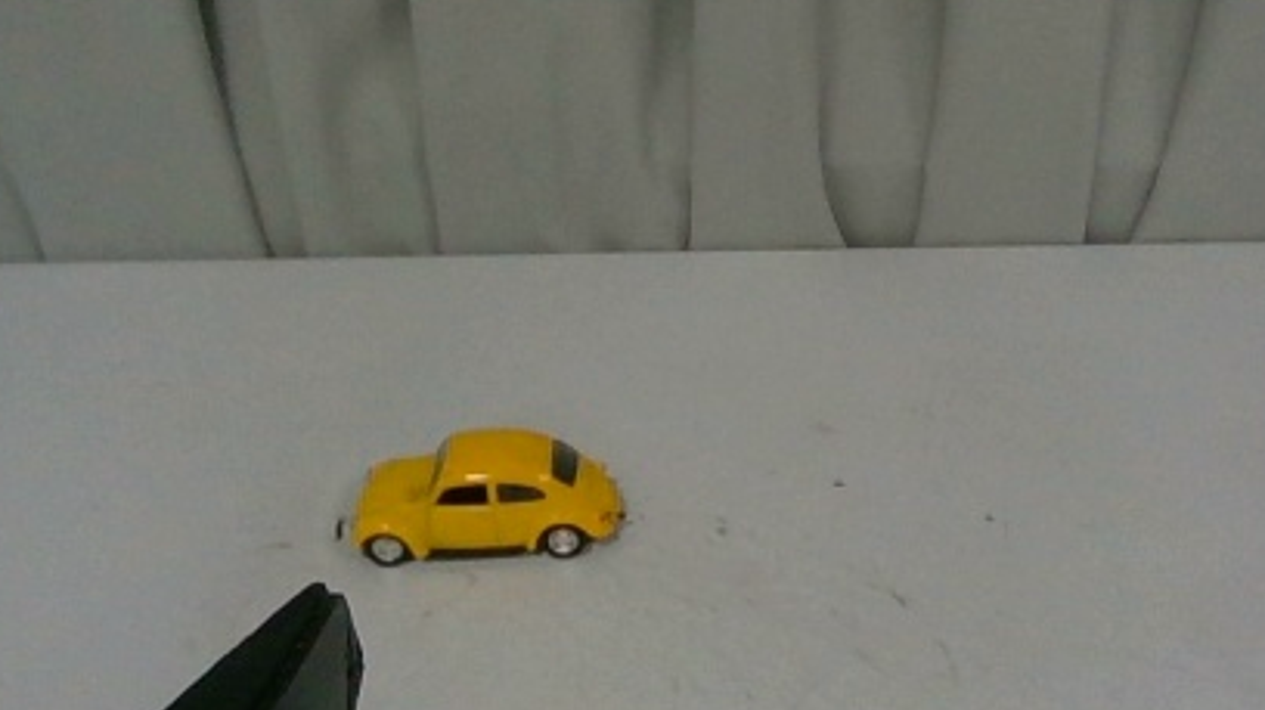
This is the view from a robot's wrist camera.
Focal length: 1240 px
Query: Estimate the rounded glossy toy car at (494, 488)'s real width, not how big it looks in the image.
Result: 4.4 centimetres
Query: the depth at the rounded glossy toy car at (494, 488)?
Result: 44.0 centimetres
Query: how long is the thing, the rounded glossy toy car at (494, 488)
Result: 9.3 centimetres
